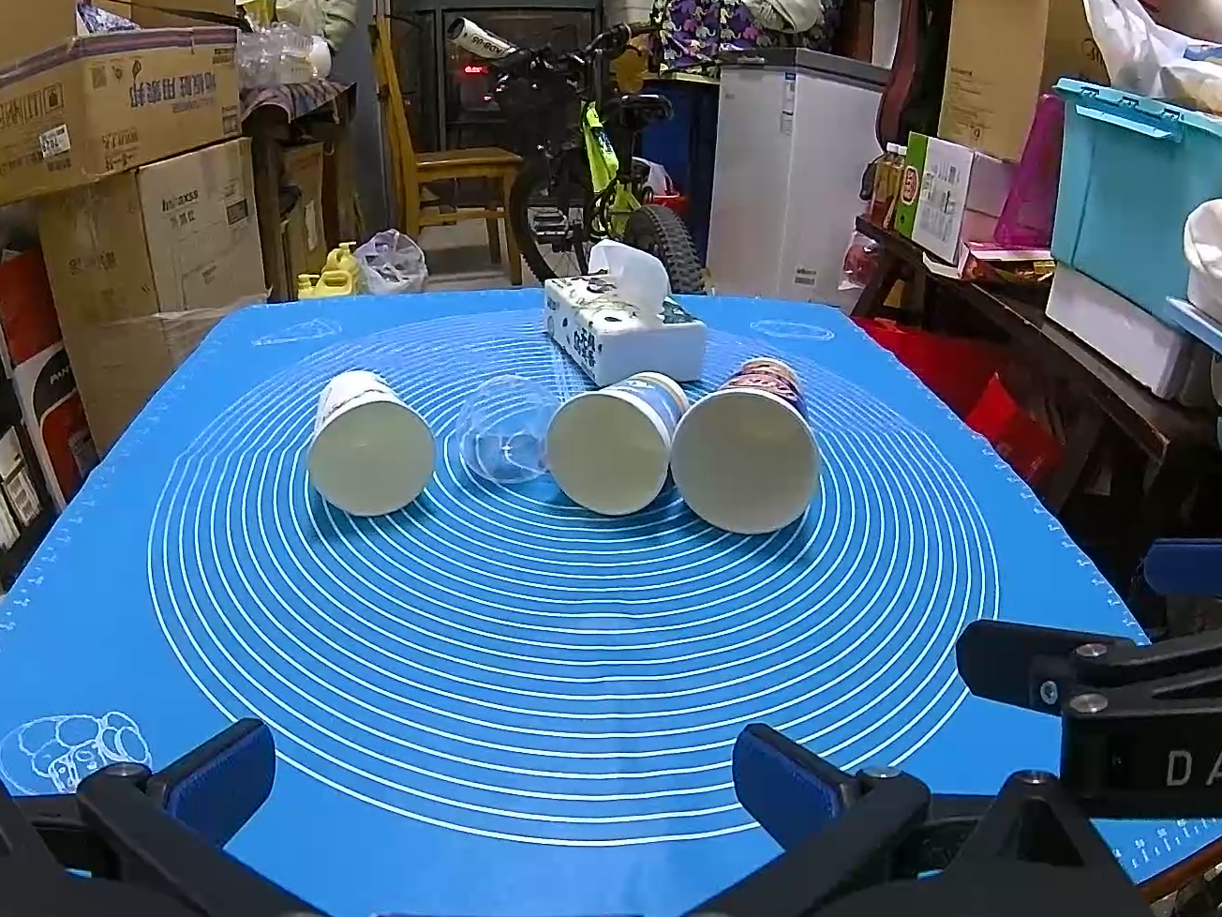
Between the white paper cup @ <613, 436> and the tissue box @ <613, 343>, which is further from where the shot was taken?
tissue box
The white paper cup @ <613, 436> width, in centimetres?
6.7
